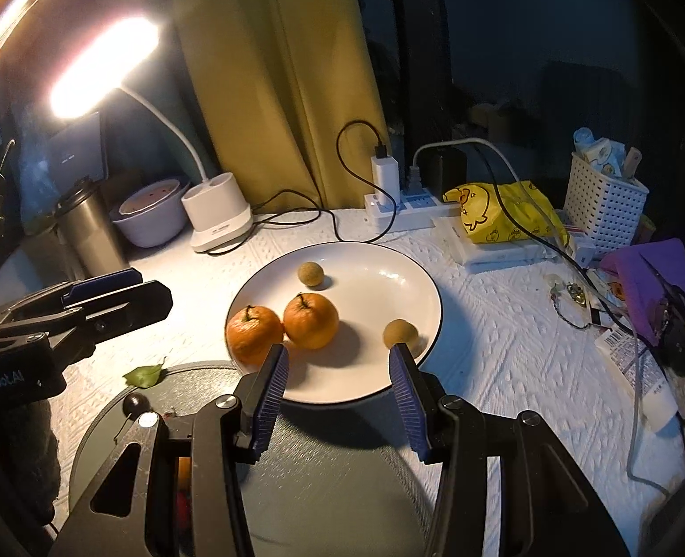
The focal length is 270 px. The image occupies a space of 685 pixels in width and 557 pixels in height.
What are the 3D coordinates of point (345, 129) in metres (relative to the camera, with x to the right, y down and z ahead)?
(0.004, -0.190, 0.313)

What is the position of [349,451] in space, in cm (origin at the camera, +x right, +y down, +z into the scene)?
(0.5, 11.1, 15.0)

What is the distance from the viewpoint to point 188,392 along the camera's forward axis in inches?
7.47

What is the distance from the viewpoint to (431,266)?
0.28m

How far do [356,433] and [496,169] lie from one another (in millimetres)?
365

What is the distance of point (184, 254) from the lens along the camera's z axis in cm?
35.6

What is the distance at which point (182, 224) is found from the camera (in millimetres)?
393

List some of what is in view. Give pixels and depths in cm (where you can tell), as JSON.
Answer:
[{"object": "green leaf", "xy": [144, 375], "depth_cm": 20.0}, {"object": "white plate", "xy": [387, 272], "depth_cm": 25.8}, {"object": "yellow bag", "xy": [521, 205], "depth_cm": 24.2}, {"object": "grey round tray", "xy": [334, 499], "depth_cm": 12.6}, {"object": "white basket", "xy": [604, 201]}]

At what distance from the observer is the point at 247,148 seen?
13.61 inches

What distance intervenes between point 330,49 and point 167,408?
1.303 feet

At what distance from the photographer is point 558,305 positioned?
8.18 inches

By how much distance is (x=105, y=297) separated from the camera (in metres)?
0.08

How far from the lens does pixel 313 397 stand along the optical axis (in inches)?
6.56

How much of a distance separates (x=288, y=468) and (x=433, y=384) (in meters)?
0.12

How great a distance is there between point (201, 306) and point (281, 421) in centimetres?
16.7

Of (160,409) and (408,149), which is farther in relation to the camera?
(408,149)

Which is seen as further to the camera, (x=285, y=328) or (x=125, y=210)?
(x=125, y=210)

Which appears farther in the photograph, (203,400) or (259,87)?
(259,87)
